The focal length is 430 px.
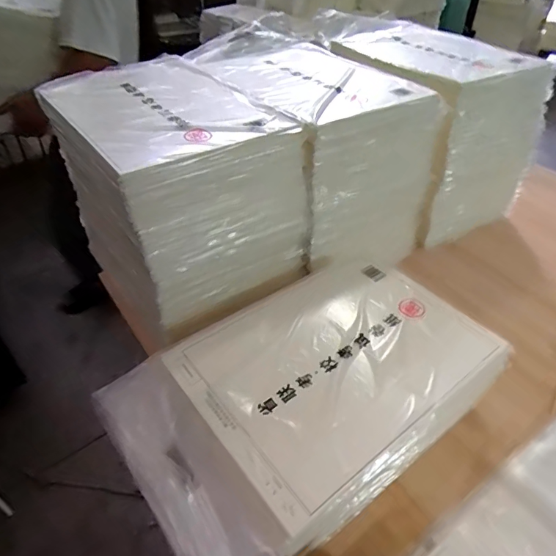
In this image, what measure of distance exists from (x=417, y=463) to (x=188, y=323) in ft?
1.300

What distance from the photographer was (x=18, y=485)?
138.2cm

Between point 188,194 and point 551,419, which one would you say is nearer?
point 188,194

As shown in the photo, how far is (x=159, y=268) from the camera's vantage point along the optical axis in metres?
0.582

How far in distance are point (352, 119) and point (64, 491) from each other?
4.646 feet

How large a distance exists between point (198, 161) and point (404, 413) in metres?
0.393

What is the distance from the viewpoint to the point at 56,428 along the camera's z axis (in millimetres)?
1492

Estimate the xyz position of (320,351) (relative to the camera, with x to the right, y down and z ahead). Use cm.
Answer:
(5.6, 9.7, 56.8)

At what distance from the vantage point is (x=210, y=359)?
0.563 metres

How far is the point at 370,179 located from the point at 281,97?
0.195 m

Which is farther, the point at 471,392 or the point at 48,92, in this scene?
the point at 48,92

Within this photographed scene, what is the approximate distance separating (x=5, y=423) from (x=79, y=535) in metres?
0.493

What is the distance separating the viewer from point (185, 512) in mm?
413

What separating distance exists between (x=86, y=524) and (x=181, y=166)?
4.109ft

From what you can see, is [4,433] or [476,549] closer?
[476,549]

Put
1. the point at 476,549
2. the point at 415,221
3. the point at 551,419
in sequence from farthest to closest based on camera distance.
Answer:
the point at 415,221 → the point at 551,419 → the point at 476,549

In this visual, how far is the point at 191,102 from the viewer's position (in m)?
0.694

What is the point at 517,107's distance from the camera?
0.817 meters

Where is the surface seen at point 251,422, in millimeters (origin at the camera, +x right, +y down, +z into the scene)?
(-30, 165, 494)

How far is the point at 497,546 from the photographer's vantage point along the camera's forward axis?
48.0cm

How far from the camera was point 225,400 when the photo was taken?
50.8cm

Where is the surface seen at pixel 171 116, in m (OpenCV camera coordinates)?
(-0.157, -0.236, 0.634)

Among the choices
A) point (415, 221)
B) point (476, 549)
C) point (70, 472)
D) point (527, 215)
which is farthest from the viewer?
point (70, 472)
